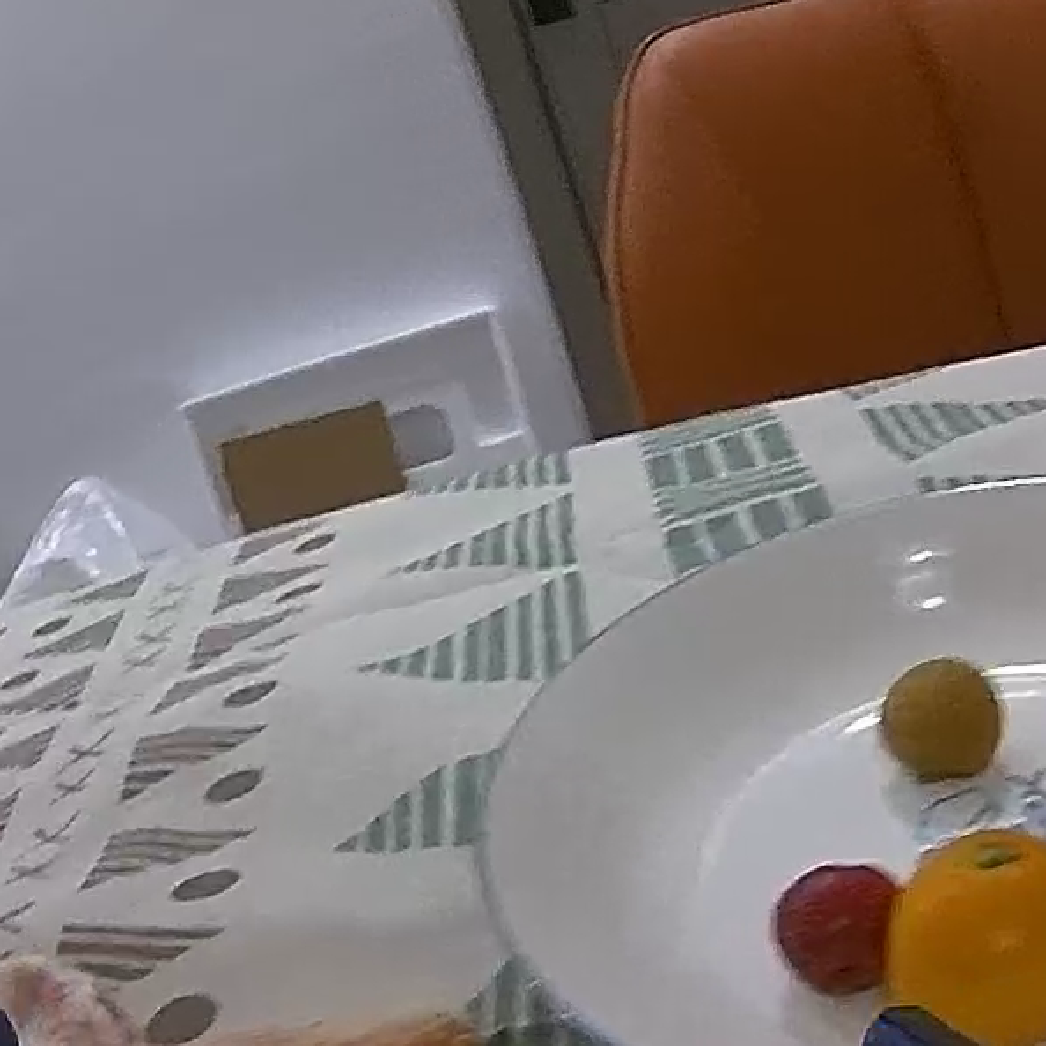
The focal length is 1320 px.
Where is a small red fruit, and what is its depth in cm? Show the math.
Position in the image: (837, 914)
Edge pixels: (819, 993), (843, 864)
Size in the image = √((843 − 819)² + (993 − 864)²) = 131 px
Real size ≈ 2.4 cm
Distance = focal length × real size / size in the image = 1320 × 2.4 / 131 = 24.2 cm
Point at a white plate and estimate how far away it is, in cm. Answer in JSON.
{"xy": [710, 754], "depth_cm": 29.7}
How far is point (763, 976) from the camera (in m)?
0.242
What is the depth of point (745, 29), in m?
0.692
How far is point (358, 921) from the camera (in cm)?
30.2
